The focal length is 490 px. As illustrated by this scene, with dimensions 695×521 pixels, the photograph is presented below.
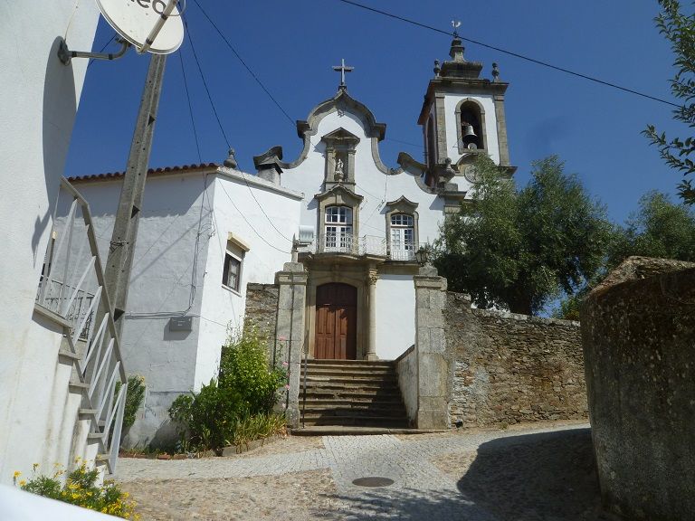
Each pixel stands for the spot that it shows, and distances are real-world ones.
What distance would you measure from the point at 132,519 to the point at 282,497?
156cm

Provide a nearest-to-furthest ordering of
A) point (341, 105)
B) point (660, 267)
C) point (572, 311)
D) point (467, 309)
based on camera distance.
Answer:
1. point (660, 267)
2. point (467, 309)
3. point (572, 311)
4. point (341, 105)

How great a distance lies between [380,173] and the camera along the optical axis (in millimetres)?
18219

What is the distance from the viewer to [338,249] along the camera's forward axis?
16.6m

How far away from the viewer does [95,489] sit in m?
3.55

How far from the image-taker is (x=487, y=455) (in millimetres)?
6207

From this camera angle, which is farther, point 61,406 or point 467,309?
point 467,309

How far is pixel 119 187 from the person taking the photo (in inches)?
404

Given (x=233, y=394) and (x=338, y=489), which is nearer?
(x=338, y=489)

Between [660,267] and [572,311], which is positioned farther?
[572,311]

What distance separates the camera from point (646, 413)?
12.6 feet

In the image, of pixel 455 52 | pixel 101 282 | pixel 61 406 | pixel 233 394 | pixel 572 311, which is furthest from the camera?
pixel 455 52

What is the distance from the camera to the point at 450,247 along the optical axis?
50.8ft

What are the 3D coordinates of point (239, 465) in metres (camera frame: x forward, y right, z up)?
(6.42, -1.41, -2.66)

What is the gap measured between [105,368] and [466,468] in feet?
13.5

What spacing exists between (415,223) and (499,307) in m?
4.41

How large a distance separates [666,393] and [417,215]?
1400 centimetres

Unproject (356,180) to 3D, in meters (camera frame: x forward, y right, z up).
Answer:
(17.97, 0.31, 2.92)

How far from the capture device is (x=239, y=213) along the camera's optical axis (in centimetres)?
1033

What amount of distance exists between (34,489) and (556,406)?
9457mm

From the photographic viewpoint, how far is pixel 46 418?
358cm

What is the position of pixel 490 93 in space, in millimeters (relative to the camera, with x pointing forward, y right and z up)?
(21875, 6316, 7398)

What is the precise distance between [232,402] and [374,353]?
7.59 metres
